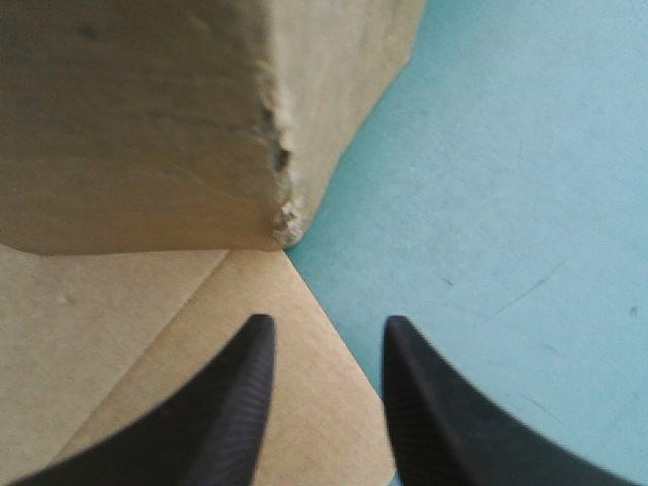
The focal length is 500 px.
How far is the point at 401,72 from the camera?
0.733 ft

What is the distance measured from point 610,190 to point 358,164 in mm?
110

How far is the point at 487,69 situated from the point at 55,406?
222 millimetres

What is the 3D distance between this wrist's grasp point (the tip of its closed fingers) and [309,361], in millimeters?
70

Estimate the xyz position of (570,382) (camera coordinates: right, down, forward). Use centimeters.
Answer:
(9.8, 6.4, 19.9)

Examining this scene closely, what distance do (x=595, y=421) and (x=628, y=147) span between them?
118 millimetres

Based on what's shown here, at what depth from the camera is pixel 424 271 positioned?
20.4 cm

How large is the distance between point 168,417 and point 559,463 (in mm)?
55

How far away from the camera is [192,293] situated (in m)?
0.190

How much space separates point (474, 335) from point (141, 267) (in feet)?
0.435

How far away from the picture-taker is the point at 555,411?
196 mm

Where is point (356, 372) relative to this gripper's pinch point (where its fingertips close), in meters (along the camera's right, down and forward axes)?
(0.011, 0.026, 0.067)

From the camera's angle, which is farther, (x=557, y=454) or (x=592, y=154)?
(x=592, y=154)

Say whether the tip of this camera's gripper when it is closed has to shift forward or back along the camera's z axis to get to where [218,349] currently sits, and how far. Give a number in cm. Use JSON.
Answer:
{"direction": "forward", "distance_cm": 6.4}

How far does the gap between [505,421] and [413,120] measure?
16.1 centimetres

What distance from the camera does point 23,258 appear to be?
0.620ft

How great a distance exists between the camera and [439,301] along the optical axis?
0.202m

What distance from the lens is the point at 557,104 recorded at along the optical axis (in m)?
0.227

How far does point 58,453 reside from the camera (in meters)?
0.176

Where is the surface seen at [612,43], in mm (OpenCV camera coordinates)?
(135, -83, 236)

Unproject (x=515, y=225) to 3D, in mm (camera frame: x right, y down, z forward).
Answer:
(81, 2, 212)

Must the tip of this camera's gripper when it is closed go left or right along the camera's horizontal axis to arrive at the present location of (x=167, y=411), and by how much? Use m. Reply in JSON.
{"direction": "left", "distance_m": 0.025}

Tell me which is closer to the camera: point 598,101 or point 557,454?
point 557,454

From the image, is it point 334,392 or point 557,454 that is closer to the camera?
point 557,454

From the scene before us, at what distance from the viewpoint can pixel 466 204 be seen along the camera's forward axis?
212 millimetres
